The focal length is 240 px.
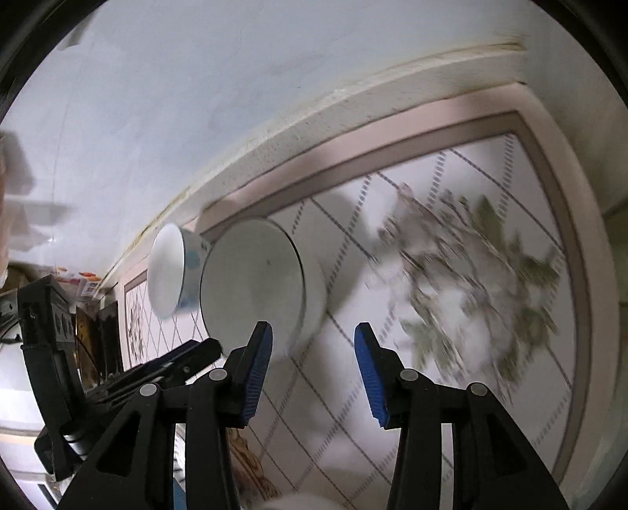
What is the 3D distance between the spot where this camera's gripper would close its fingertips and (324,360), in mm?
75

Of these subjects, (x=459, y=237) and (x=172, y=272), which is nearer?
(x=459, y=237)

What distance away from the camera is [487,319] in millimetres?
131

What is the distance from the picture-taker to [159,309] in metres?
0.246

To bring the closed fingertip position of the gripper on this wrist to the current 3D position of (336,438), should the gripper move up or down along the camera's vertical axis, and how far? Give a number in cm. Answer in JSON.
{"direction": "down", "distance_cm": 11.5}

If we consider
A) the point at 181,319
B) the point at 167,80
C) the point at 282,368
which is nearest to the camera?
the point at 167,80

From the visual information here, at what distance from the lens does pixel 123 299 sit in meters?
0.509

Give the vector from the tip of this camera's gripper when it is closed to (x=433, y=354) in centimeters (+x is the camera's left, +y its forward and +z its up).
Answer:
(-8.4, 1.8, -2.6)

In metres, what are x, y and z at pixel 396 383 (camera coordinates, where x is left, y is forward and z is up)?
(-0.030, 0.075, -0.041)

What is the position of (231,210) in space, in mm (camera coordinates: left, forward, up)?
(97, 276, 66)

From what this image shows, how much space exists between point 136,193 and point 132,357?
436 mm

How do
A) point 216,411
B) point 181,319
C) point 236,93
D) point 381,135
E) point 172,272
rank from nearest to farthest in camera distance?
1. point 216,411
2. point 236,93
3. point 381,135
4. point 172,272
5. point 181,319

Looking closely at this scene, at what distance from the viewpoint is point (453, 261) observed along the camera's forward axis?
149 mm

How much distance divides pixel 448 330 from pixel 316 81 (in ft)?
0.698

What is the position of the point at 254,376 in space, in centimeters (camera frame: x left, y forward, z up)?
(2.2, 8.3, -4.2)

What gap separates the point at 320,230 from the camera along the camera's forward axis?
20.8cm

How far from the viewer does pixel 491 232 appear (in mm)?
135

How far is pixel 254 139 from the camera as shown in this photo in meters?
0.211

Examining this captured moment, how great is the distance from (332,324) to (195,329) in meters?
0.201

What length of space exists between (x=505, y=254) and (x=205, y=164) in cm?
28.9

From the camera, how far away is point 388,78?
0.479 feet

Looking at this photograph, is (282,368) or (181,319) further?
(181,319)

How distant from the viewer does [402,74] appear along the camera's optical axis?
14.0cm

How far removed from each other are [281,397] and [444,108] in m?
0.304

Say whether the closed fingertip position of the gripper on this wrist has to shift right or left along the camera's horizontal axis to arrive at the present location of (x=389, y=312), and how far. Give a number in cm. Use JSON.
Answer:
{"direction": "right", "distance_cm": 5.6}

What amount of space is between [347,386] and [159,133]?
27.5cm

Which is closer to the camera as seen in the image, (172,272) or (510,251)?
(510,251)
